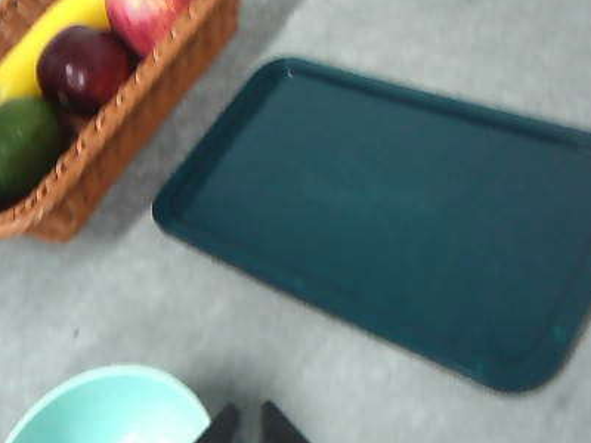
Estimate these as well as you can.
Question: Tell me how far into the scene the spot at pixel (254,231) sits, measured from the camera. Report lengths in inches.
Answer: 16.3in.

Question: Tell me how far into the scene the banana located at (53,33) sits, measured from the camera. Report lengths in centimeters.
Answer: 50.6cm.

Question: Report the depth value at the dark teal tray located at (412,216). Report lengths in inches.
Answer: 15.4in.

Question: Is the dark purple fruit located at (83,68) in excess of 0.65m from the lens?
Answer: No.

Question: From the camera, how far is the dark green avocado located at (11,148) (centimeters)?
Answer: 43.7cm.

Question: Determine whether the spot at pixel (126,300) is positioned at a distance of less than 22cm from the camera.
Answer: No.

